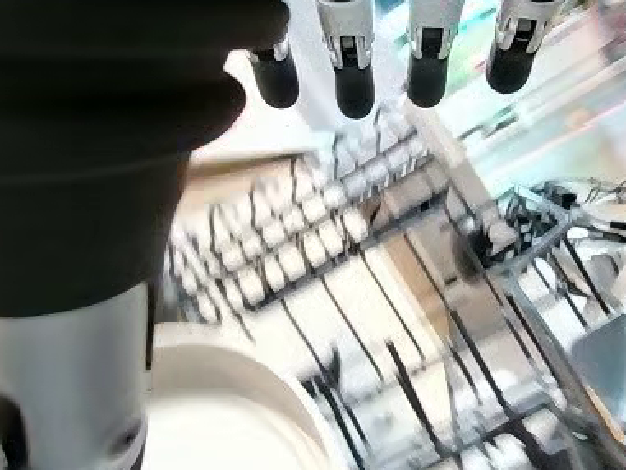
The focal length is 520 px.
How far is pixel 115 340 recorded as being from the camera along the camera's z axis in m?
0.09

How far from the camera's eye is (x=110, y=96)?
0.06 m

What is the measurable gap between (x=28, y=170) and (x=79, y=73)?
1.3 centimetres

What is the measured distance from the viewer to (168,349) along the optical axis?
8.86 inches

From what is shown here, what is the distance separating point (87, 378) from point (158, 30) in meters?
0.06

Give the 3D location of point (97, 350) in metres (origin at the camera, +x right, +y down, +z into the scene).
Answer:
(-0.034, 0.018, 0.087)

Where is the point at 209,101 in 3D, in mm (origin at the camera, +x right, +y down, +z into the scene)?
(-13, -18, 69)

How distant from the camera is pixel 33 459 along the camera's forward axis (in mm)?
105

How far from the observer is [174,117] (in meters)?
0.07

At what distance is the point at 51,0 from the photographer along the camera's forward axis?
5.1 centimetres

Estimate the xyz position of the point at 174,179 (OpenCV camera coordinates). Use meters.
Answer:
(-0.019, -0.008, 0.076)

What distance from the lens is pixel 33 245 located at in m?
0.07

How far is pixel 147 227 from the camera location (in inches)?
3.02

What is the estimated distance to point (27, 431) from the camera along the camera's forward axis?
0.311 feet
